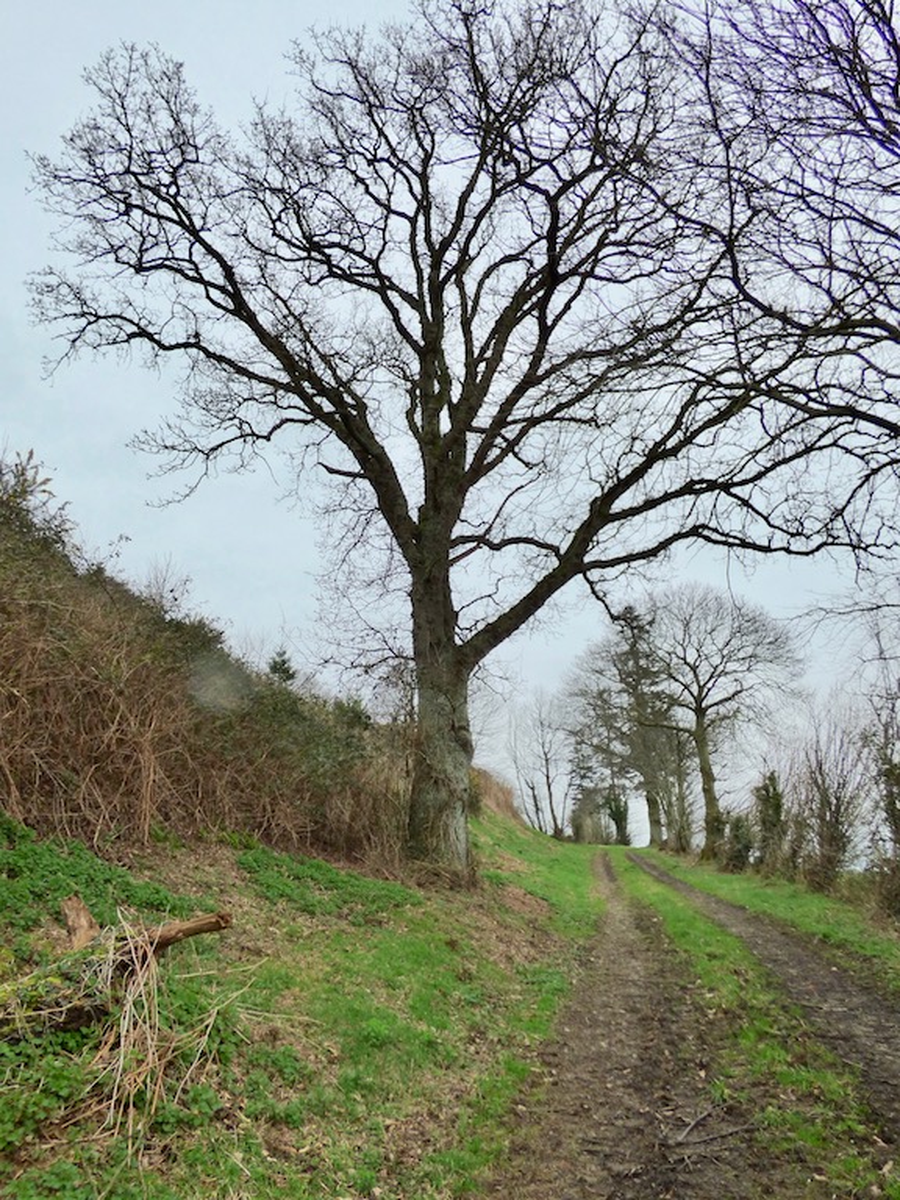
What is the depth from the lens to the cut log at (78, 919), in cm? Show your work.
Edge pixels: (72, 895), (84, 947)
True size parallel to the image plane ~ 35.1 cm
Apparent size = sqrt((84 - 72)**2 + (947 - 895)**2) = 53 px
Focal length ~ 740 px
Distance = focal length * true size / apparent size = 740 * 35.1 / 53 = 490.1 cm
